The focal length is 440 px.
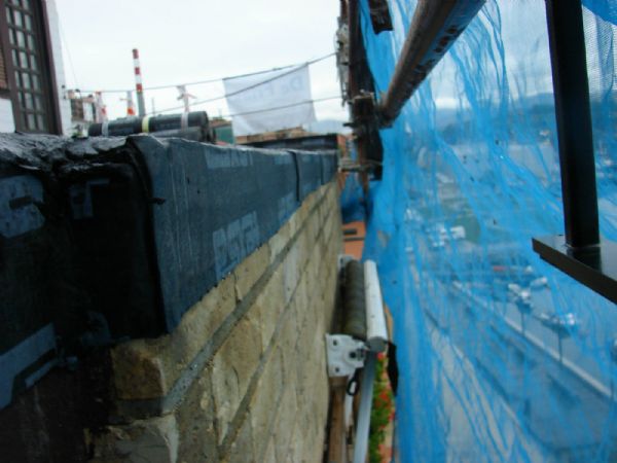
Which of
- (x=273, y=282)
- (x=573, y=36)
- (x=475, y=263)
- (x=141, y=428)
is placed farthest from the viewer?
(x=475, y=263)

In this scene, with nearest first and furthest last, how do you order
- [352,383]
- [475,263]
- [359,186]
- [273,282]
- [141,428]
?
[141,428], [273,282], [475,263], [352,383], [359,186]

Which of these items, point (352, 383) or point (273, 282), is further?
point (352, 383)

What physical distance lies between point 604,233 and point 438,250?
133 centimetres

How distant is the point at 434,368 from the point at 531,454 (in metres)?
0.88

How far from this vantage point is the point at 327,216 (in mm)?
3584

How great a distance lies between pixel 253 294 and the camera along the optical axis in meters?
1.02

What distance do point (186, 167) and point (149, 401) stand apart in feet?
0.99

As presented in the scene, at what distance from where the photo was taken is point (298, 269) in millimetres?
1762

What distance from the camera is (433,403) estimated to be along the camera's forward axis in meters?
2.20

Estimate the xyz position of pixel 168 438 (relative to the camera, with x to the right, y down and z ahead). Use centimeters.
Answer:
(-17, 25, 55)

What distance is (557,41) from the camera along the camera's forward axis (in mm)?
677

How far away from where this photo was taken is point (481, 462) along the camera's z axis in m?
1.68

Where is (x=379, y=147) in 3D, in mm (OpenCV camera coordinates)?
(858, -1006, 5328)

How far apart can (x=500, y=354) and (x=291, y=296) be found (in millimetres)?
773

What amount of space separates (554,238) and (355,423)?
3264mm

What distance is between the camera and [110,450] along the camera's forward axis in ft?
1.76

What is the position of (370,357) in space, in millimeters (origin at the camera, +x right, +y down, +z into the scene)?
(387, 783, 2758)

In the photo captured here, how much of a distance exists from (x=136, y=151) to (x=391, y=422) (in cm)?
463

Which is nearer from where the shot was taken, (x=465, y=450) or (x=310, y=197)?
(x=465, y=450)

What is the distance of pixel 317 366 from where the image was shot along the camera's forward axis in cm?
213

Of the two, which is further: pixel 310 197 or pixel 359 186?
pixel 359 186

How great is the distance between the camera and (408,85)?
1973mm
